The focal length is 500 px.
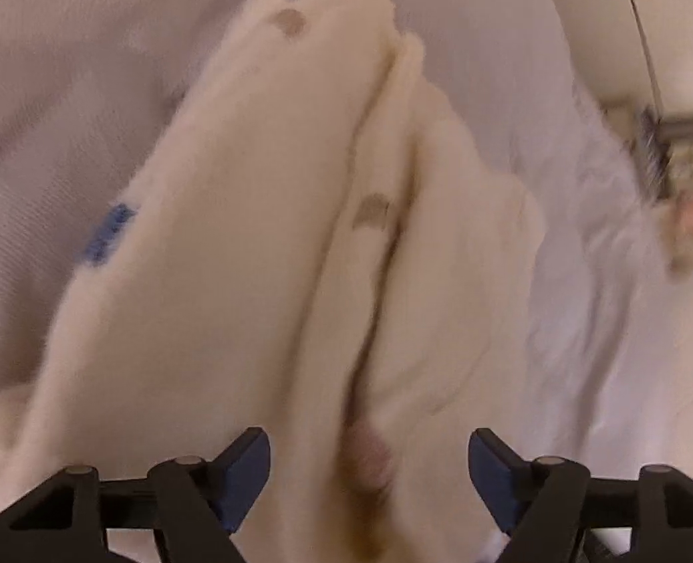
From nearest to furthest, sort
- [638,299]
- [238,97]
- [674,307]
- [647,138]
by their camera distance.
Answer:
[238,97], [638,299], [674,307], [647,138]

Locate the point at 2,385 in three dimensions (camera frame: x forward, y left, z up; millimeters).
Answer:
(109, 93, -25)

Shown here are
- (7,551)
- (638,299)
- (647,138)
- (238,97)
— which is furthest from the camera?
(647,138)

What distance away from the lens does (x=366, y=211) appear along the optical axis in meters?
0.203

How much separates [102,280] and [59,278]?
18mm

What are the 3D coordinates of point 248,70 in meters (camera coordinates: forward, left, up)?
(0.168, 0.036, 0.077)

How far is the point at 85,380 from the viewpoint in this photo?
0.112m

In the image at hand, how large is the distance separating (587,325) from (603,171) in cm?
40.9

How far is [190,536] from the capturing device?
0.225 ft

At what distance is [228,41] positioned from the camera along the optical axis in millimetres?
178

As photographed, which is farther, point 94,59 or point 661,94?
point 661,94

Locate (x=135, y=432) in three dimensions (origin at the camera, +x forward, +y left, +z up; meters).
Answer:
(0.123, 0.058, -0.040)

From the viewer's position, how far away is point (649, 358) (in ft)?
2.644

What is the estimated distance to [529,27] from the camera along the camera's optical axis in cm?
59.1

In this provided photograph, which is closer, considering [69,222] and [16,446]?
[16,446]

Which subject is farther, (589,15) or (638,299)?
(589,15)

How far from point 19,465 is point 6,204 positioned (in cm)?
6.7

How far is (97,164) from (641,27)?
2084 millimetres

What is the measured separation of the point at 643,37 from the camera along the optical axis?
5.089ft

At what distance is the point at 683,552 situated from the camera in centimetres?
5.3

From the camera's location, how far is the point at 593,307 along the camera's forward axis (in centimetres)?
65.4

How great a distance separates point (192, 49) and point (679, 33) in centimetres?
208.4

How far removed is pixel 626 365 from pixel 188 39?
2.348ft
